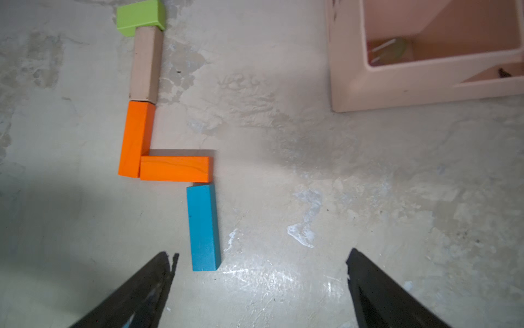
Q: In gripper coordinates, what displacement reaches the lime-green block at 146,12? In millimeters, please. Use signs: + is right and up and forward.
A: (-149, 144, 231)
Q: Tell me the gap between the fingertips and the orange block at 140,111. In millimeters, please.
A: 232
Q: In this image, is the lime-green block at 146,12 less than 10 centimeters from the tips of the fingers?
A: No.
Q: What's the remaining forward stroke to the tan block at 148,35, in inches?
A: 8.6
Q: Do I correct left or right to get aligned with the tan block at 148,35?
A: left
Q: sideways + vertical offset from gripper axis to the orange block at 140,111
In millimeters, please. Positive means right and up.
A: (-151, 39)
